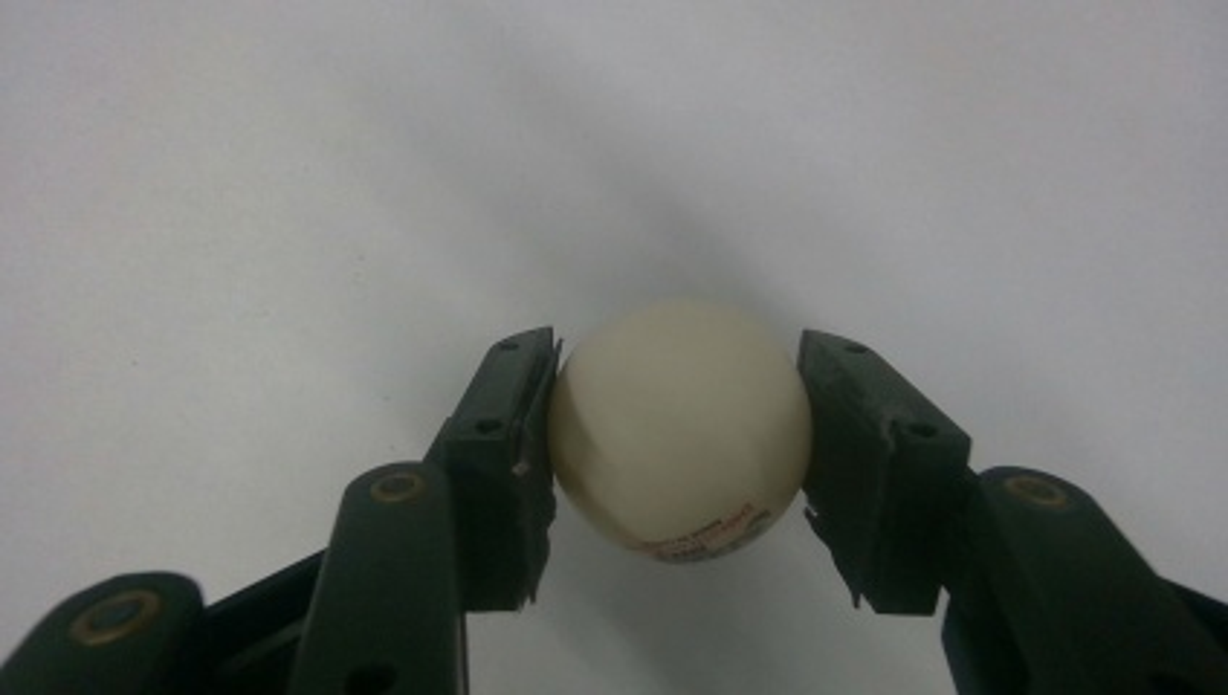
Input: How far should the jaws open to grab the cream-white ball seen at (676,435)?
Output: 3.1 centimetres.
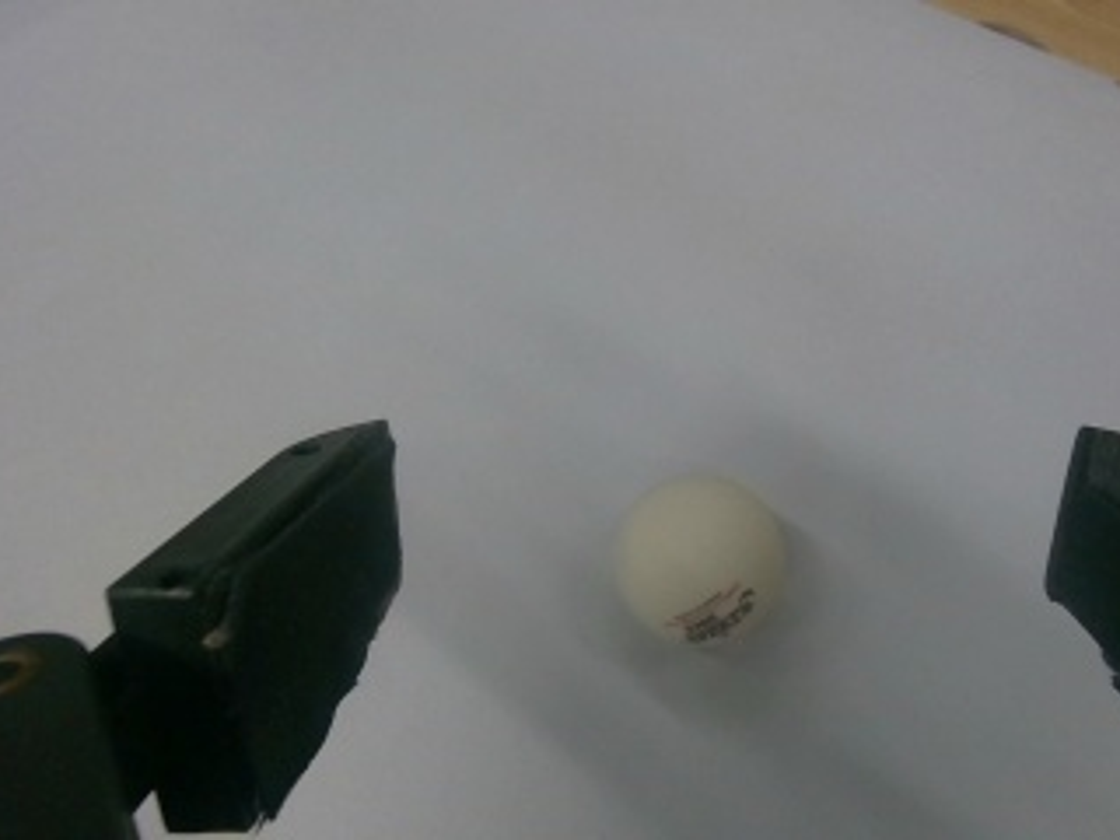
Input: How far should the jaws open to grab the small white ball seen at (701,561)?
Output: 3.8 centimetres.
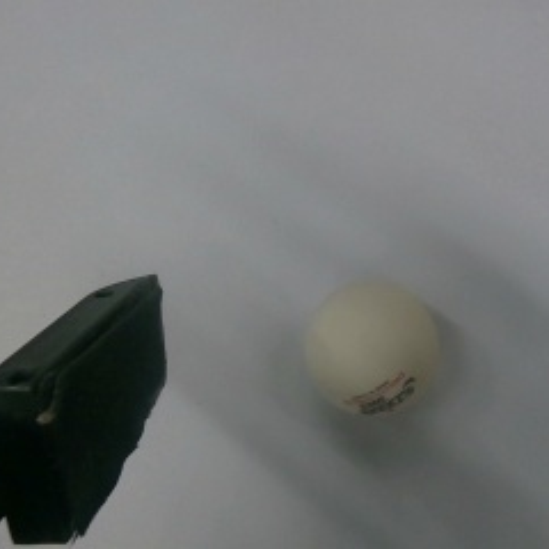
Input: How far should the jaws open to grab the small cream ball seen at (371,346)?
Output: 3.8 centimetres.
